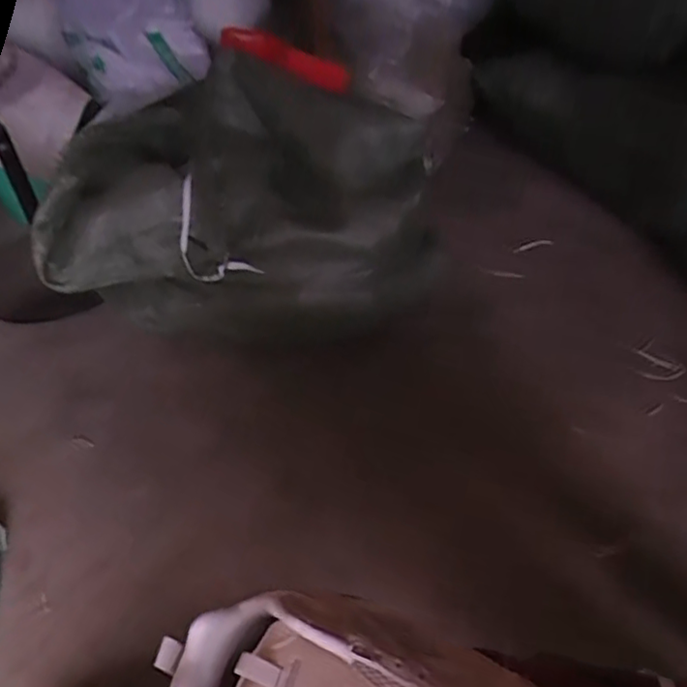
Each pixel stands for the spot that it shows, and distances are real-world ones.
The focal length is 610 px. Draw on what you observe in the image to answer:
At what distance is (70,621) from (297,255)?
66.9 cm

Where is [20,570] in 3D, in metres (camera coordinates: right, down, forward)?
(-0.505, 0.355, 0.962)

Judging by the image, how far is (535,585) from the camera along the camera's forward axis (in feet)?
2.931

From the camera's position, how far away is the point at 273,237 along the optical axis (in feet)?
3.407

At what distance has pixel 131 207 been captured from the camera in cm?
107.3

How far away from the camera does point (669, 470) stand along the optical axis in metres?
1.165

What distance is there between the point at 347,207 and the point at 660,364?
712mm

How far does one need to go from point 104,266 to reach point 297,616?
2.962ft

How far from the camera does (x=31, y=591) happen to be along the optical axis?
0.941m

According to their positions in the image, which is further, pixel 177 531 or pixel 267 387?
pixel 267 387

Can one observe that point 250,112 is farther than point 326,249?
Yes

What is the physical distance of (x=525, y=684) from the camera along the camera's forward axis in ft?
1.243

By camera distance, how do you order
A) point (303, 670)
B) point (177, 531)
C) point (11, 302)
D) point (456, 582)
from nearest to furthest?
1. point (303, 670)
2. point (456, 582)
3. point (177, 531)
4. point (11, 302)

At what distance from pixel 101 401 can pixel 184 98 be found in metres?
0.621

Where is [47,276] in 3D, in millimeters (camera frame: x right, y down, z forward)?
(-515, -117, 1069)

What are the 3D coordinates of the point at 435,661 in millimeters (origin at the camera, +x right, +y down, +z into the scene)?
(57, 196, 379)

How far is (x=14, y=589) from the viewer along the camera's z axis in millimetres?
945

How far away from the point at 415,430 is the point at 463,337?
0.721 feet

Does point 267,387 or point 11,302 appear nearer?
point 267,387

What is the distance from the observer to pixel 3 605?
926 mm

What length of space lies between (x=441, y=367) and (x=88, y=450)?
704 mm

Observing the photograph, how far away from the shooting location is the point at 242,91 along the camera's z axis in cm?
119.8

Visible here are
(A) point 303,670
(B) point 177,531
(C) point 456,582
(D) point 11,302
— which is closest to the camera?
(A) point 303,670
